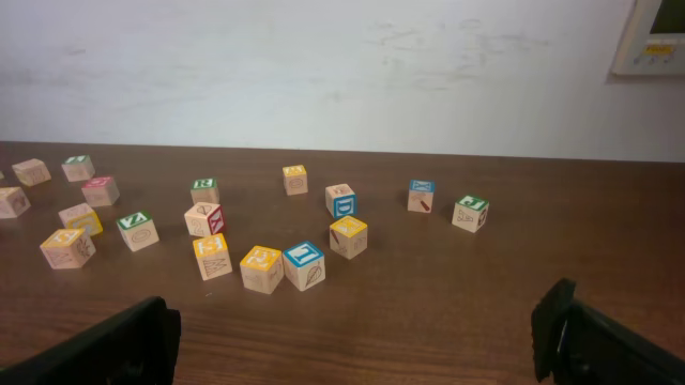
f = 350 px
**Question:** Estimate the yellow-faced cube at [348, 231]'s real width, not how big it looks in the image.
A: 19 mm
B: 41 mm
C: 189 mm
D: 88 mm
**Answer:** B

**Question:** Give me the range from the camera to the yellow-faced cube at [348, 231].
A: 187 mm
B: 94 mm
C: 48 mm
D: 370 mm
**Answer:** D

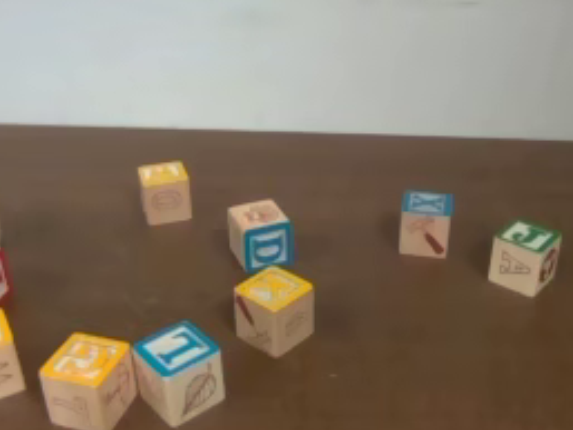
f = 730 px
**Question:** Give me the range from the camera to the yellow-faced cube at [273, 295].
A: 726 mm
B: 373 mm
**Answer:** B

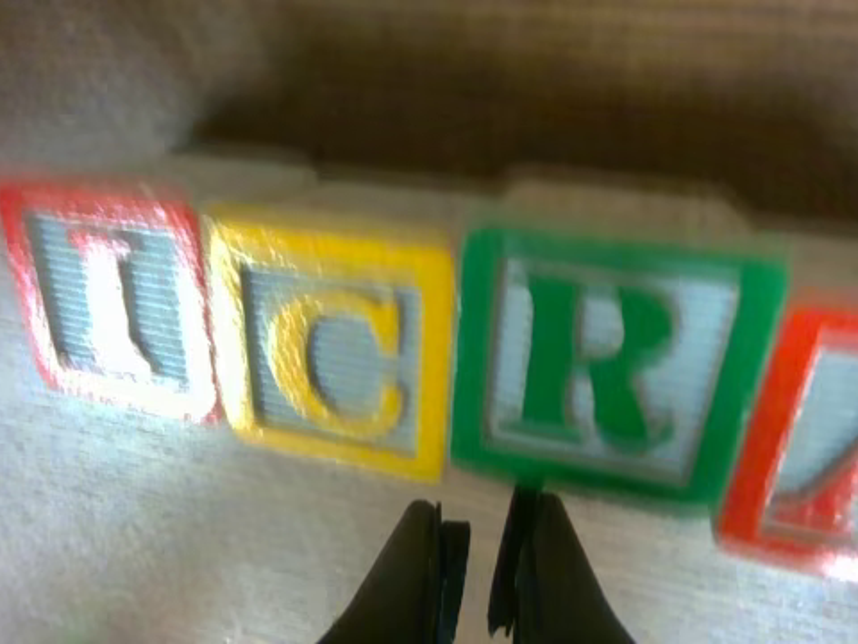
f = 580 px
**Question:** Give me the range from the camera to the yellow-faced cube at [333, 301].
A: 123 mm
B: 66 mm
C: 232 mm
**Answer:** B

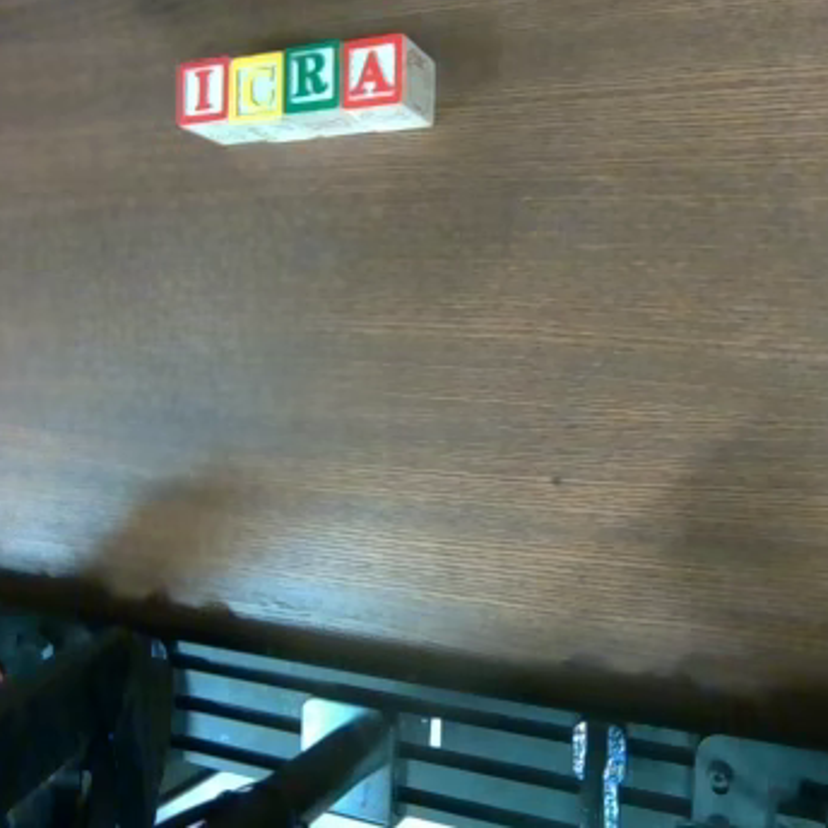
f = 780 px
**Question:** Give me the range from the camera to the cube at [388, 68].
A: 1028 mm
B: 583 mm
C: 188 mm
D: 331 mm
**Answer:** D

